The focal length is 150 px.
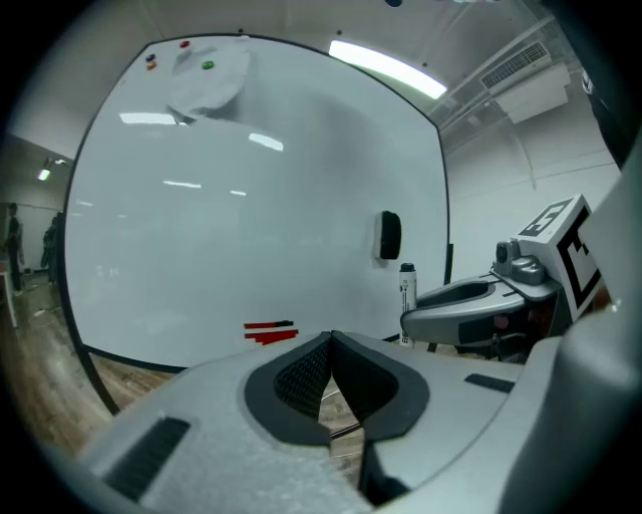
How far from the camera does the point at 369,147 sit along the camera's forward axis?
33.5 centimetres

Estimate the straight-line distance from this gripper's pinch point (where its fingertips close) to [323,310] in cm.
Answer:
21.3

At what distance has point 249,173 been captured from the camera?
9.21 inches

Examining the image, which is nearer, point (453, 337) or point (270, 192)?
point (453, 337)

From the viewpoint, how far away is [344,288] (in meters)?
0.33

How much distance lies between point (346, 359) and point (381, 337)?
0.38 meters

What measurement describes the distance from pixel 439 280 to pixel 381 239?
39.2 cm

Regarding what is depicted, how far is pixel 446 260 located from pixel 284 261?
62.1cm

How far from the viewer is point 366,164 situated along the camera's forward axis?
13.16 inches

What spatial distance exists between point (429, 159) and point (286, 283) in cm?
66.1

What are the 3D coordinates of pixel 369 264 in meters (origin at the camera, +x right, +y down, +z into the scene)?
(0.104, 0.020, 0.354)

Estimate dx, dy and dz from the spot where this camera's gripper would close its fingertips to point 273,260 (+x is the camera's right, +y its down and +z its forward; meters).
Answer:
(-0.104, -0.045, 0.155)

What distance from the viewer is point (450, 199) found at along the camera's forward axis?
6.805 feet

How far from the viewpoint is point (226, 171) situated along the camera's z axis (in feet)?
0.71

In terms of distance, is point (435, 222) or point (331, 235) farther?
point (435, 222)

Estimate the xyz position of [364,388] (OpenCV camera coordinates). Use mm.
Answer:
(22, 74, 68)

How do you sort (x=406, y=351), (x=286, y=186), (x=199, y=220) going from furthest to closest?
(x=286, y=186) → (x=199, y=220) → (x=406, y=351)

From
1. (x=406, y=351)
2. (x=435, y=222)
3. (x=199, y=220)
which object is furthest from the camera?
(x=435, y=222)

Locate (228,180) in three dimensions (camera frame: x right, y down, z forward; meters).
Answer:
(-0.170, -0.132, 0.220)

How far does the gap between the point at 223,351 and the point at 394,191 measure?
1.815 feet

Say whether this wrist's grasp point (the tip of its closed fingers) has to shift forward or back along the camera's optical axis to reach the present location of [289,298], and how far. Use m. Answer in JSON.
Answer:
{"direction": "forward", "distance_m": 0.172}

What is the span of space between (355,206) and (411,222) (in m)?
0.21

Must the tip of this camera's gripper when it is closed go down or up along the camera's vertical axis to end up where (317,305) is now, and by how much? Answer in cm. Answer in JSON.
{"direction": "down", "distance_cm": 5.0}

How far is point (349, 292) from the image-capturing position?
33.7 centimetres

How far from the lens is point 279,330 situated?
277 mm

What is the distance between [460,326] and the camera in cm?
8.3
